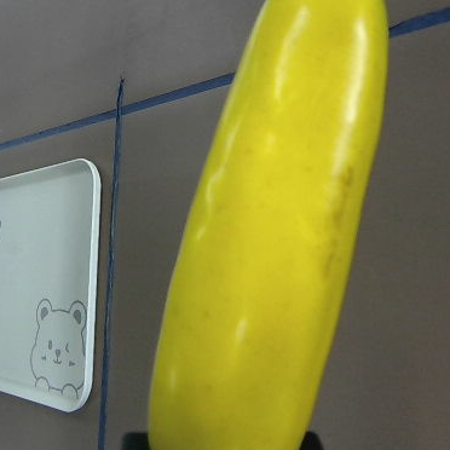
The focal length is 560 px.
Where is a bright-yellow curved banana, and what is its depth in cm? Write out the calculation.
Position in the image: (259, 278)
Edges: (199, 185), (357, 225)
Size in pixels = √((357 − 199)² + (225 − 185)²) = 163 px
Actual size ≈ 3.5 cm
Depth = focal length × actual size ÷ size in pixels = 560 × 3.5 ÷ 163 = 12.0 cm
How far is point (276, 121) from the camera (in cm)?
12.1
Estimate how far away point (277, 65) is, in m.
0.13
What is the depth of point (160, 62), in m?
0.57
